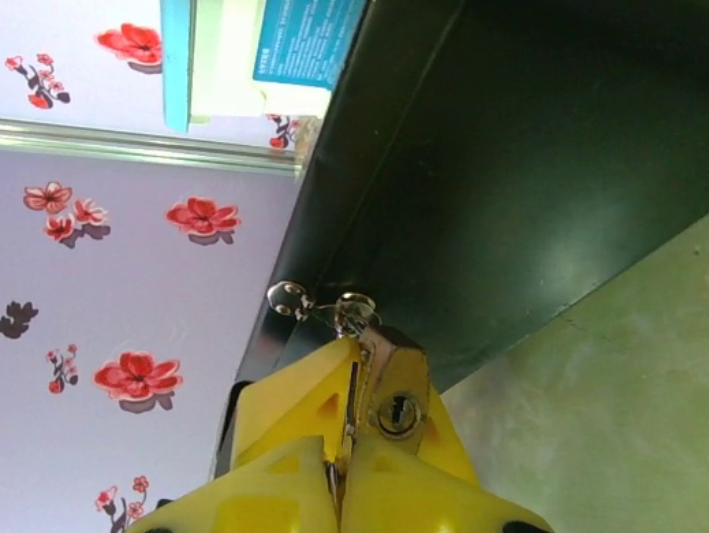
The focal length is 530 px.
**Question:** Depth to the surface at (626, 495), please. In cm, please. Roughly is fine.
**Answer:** 20 cm.

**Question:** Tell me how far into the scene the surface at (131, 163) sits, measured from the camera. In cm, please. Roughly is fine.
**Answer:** 87 cm.

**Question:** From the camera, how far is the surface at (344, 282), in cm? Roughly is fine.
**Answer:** 17 cm.

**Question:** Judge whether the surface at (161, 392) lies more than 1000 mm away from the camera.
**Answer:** Nope.

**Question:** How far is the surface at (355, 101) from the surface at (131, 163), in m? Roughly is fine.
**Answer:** 0.86 m.

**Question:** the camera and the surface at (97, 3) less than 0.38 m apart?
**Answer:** Nope.

